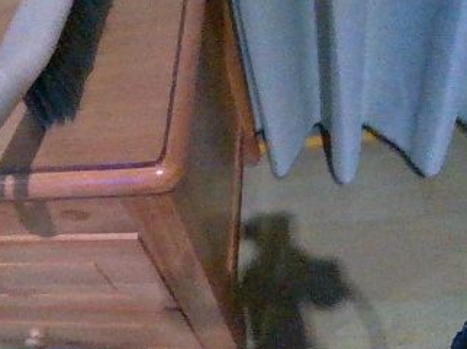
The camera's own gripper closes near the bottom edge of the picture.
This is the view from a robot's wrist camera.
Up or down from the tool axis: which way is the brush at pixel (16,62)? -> down
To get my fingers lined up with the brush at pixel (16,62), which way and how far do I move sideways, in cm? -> left by 9.8
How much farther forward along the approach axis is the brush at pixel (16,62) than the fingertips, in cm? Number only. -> 26.7
